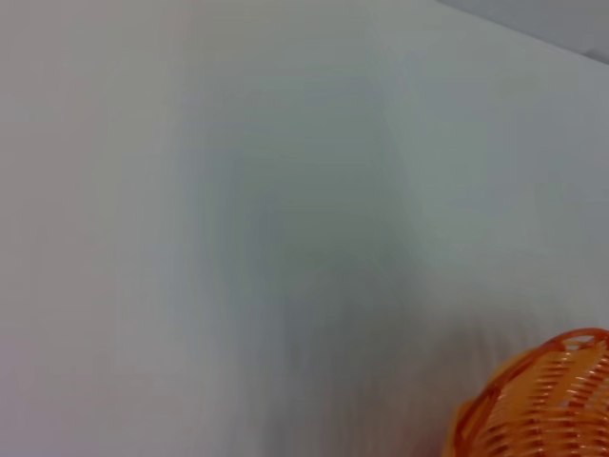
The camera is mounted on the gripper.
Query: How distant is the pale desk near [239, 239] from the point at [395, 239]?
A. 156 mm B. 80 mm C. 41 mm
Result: B. 80 mm
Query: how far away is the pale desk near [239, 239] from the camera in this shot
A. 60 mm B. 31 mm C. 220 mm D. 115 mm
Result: C. 220 mm
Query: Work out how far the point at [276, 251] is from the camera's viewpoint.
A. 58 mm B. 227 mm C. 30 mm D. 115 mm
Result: B. 227 mm
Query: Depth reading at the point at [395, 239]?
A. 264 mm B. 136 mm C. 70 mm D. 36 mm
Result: A. 264 mm
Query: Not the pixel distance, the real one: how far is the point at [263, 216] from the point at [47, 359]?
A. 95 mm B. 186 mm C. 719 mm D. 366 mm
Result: A. 95 mm
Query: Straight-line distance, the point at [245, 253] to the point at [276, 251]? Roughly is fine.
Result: 14 mm
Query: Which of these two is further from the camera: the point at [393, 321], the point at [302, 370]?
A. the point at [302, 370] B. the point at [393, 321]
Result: B. the point at [393, 321]
